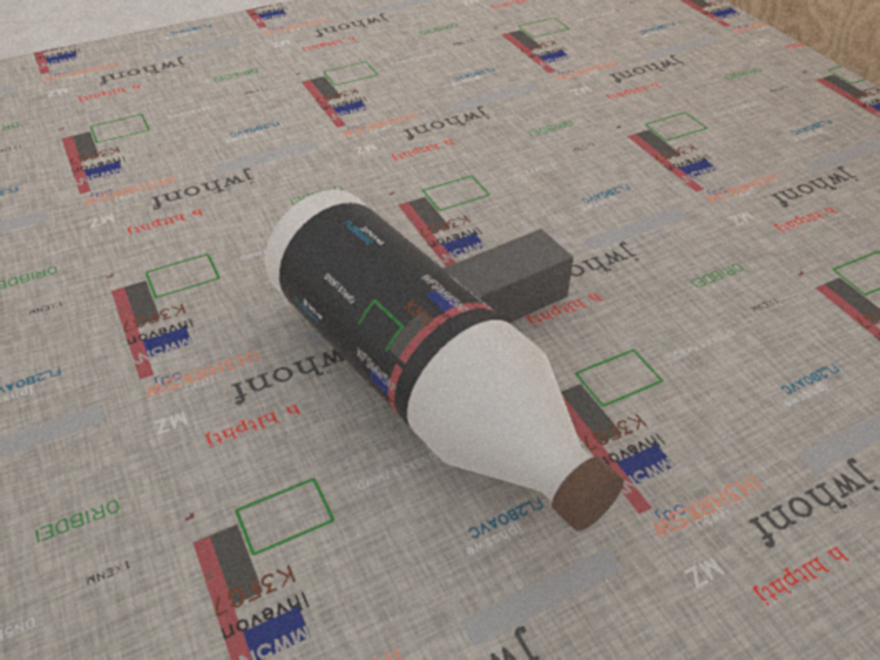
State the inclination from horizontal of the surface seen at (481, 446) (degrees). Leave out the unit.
71

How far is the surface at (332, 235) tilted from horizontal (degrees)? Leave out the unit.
17

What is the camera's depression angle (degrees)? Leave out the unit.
45

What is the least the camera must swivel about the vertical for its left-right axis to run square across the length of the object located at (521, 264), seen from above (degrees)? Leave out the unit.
59

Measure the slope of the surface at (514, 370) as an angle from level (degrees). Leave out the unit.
27

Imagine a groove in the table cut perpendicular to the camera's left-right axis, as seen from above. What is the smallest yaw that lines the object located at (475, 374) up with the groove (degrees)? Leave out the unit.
38

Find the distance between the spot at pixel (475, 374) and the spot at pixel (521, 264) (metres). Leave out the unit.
0.121

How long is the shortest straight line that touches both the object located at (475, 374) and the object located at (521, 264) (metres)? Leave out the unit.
0.005

